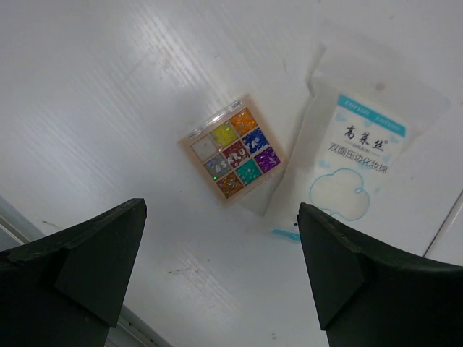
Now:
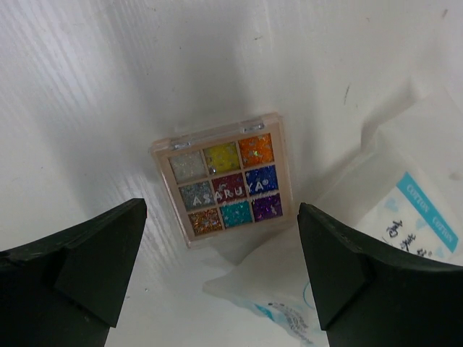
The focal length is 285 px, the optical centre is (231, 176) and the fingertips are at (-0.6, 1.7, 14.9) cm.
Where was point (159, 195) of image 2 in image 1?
[193, 175]
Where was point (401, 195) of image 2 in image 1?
[343, 109]
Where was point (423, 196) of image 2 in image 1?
[361, 106]
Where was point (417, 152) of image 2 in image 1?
[345, 81]
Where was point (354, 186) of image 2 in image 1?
[314, 118]
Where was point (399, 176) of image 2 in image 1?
[336, 98]
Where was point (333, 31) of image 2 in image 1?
[258, 34]
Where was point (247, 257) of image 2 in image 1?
[270, 204]
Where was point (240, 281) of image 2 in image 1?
[272, 222]
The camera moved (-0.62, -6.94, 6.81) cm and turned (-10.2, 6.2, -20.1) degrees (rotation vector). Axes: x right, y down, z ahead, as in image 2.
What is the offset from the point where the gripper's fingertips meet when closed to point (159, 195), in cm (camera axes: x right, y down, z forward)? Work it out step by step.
Same point in image 1: (193, 175)
Lens distortion: small
Corrected for the turn = (193, 175) rotated by (10.2, -6.2, 20.1) degrees = (172, 105)
Parallax in y = 105 - 195 = -90 px
Pixels from centre = 105 - 176 = -71 px
Depth = (focal length * move down - pixels from centre * move ahead) / parallax = (285 * (-6.94) - (-71) * 6.81) / (-90) = (-1977.9 - (-483.51)) / (-90) = -1494.39 / (-90) = 16.6 cm
Right of the camera = (x - centre x) * depth / focal length = (159 - 231) * 16.6 / 285 = -4.2 cm
Down from the camera = (y - centre y) * depth / focal length = (195 - 176) * 16.6 / 285 = 1.1 cm
From the fingertips = (right, down, depth) - fingertips = (-4.2, 1.1, 16.6) - (-0.6, 1.7, 14.9) = (-3.6, -0.6, 1.7) cm
Between the fingers? maybe
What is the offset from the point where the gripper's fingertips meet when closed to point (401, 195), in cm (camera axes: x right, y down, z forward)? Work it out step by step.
Same point in image 1: (343, 109)
Lens distortion: small
Corrected for the turn = (343, 109) rotated by (10.2, -6.2, 20.1) degrees = (338, 96)
Parallax in y = 96 - 195 = -99 px
Pixels from centre = 96 - 176 = -80 px
Depth = (focal length * move down - pixels from centre * move ahead) / parallax = (285 * (-6.94) - (-80) * 6.81) / (-99) = (-1977.9 - (-544.8)) / (-99) = -1433.1 / (-99) = 14.5 cm
Right of the camera = (x - centre x) * depth / focal length = (401 - 231) * 14.5 / 285 = 8.6 cm
Down from the camera = (y - centre y) * depth / focal length = (195 - 176) * 14.5 / 285 = 1.0 cm
From the fingertips = (right, down, depth) - fingertips = (8.6, 1.0, 14.5) - (-0.6, 1.7, 14.9) = (9.2, -0.7, -0.4) cm
Between the fingers? no
